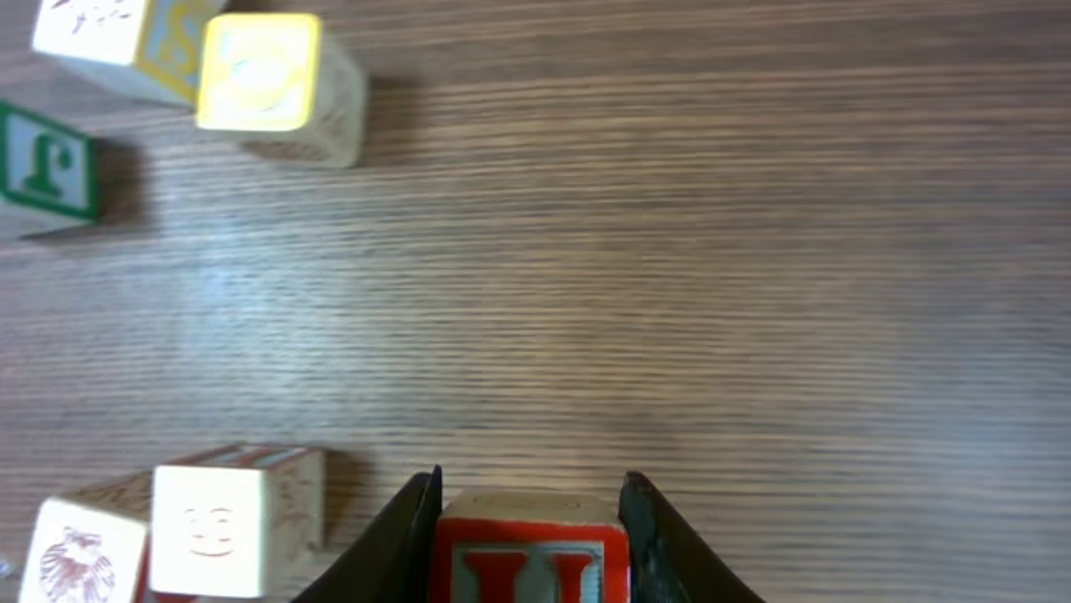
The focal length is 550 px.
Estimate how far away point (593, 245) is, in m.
0.155
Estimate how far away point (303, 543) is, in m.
0.146
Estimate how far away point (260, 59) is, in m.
0.137
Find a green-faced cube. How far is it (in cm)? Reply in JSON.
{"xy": [46, 153], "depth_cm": 15.8}
